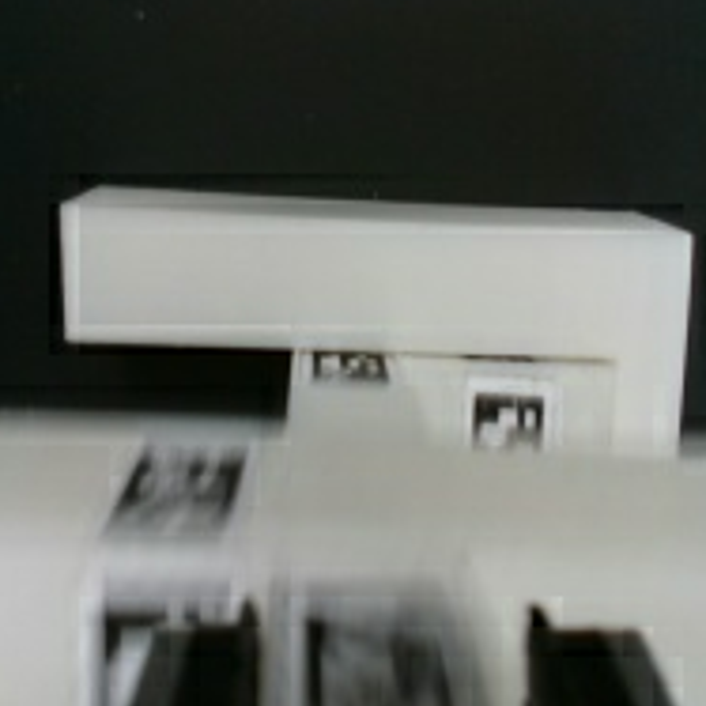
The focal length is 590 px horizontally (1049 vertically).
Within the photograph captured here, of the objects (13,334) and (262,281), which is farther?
(13,334)

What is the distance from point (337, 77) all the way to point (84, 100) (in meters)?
0.075

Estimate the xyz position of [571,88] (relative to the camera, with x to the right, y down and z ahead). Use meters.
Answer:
(0.068, -0.046, 0.186)

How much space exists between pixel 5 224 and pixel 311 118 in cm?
9.4

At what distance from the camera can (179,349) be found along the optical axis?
18.9 cm

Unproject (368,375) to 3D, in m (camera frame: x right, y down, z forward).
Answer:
(0.004, 0.003, 0.160)

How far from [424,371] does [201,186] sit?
0.076 m

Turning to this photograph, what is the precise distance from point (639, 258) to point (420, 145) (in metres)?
0.065

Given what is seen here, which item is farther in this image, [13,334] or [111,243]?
[13,334]

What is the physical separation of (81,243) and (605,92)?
0.156 metres

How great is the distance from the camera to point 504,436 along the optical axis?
170mm

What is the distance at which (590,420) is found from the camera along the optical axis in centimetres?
17.1

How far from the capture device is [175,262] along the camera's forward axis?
16.0 centimetres

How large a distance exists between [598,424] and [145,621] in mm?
128

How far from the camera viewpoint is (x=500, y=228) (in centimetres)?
16.4

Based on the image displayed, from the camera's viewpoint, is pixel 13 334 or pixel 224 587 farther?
pixel 13 334

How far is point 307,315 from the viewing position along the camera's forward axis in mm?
164

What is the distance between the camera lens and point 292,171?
0.604 feet

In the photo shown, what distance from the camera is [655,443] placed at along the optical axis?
17.3 cm

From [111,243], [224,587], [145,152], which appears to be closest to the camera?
[224,587]

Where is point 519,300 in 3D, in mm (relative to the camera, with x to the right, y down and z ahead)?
(46, -8, 166)

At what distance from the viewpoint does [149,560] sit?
0.101m

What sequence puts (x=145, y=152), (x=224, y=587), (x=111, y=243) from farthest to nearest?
(x=145, y=152)
(x=111, y=243)
(x=224, y=587)
